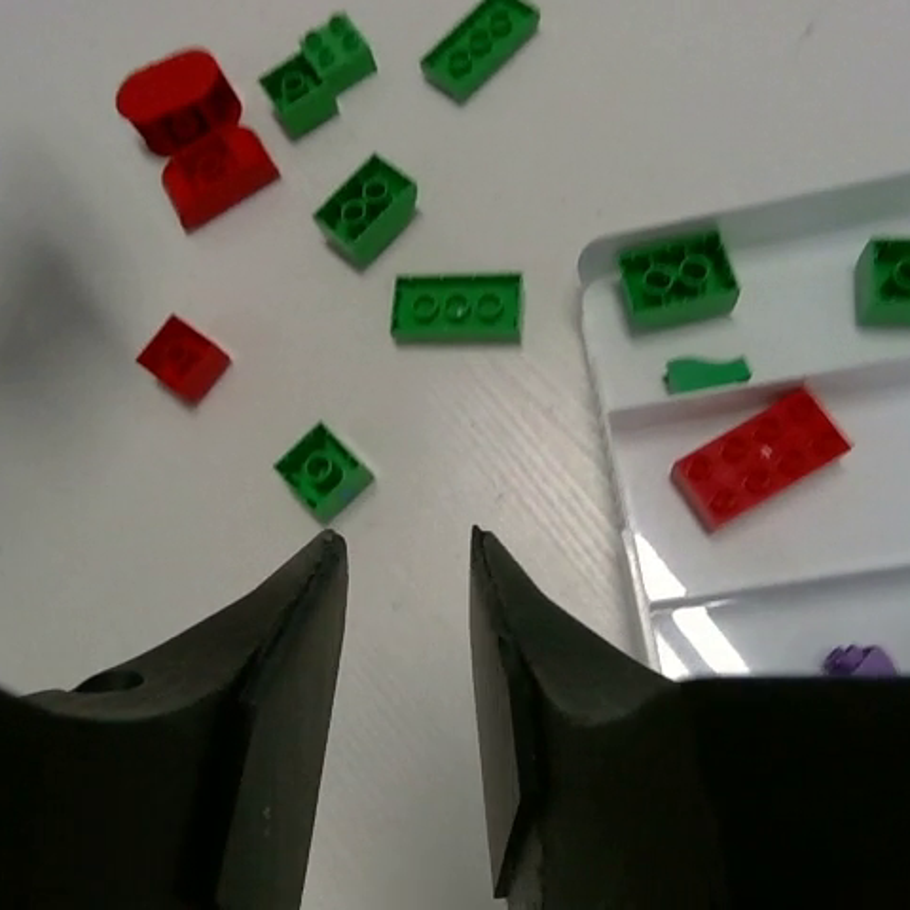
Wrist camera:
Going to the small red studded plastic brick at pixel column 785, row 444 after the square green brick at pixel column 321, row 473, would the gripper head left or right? right
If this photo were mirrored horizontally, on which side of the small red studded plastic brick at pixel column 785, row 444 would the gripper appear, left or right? right
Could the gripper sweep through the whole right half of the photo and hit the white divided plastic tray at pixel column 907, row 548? yes
